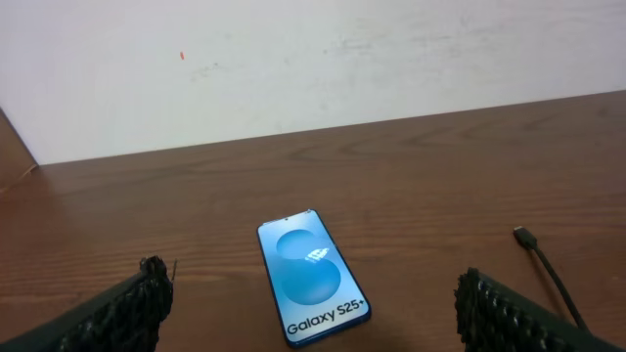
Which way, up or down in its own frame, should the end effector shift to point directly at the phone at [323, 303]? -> down
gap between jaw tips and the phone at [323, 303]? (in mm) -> 192 millimeters
